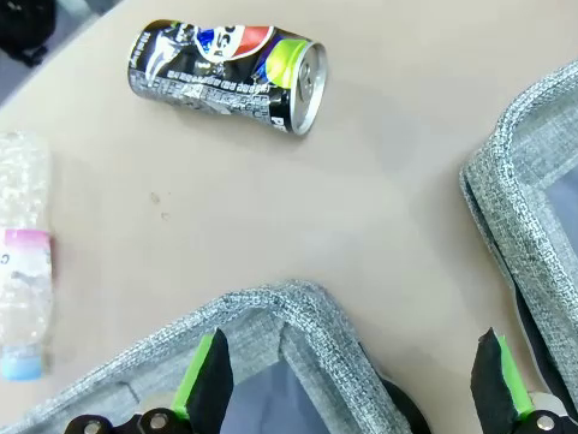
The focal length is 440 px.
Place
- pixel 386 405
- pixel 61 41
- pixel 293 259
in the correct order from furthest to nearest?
pixel 61 41, pixel 293 259, pixel 386 405

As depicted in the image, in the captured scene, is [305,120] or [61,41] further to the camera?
[61,41]

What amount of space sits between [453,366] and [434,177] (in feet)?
0.34

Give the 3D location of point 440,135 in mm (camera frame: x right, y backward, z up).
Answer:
(85, -235, 47)

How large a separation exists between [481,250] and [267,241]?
12.0 cm

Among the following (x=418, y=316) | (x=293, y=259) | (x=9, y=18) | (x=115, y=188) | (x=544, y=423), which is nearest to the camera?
(x=544, y=423)

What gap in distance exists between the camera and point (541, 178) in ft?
0.69

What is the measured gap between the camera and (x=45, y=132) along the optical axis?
30.6 cm

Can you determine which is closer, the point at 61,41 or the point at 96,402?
the point at 96,402

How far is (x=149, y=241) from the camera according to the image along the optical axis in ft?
0.88

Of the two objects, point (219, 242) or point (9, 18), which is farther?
point (9, 18)

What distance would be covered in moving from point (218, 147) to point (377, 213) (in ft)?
0.35

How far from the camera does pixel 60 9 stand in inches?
59.66

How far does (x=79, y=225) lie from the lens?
0.28 metres

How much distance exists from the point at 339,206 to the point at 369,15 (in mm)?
126

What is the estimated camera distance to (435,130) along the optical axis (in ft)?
0.77

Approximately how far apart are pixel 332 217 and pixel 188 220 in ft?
0.29

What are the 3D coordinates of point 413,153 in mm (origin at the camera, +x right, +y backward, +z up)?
(70, -237, 36)

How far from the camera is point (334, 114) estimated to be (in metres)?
0.25

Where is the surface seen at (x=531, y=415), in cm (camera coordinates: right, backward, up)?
(5.8, -8.6, -4.8)

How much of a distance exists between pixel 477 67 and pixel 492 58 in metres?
0.01

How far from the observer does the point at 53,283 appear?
28.4 cm

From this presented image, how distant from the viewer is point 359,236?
0.779 feet
